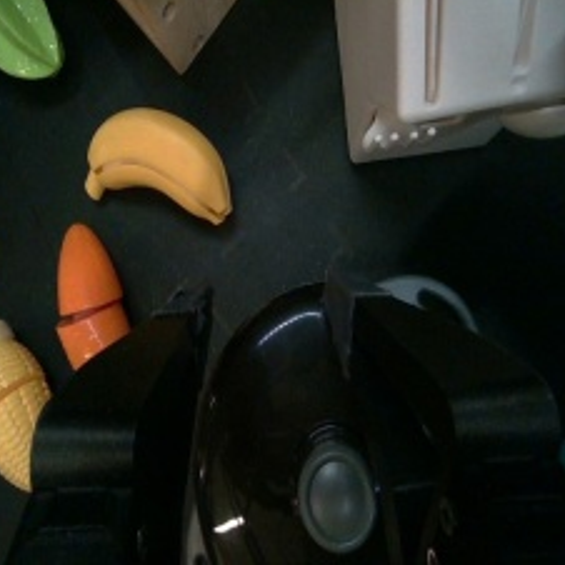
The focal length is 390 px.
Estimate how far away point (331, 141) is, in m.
0.22
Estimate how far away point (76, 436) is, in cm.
7.0
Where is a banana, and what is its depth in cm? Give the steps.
Pixel: (158, 151)
Edges: (92, 147), (226, 175)
Size in the image = sqrt((226 - 92)^2 + (175 - 147)^2) = 137 px
Real size: about 7.9 cm
Depth = focal length * real size / size in the image = 390 * 7.9 / 137 = 22.5 cm
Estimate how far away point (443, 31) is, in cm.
11.5
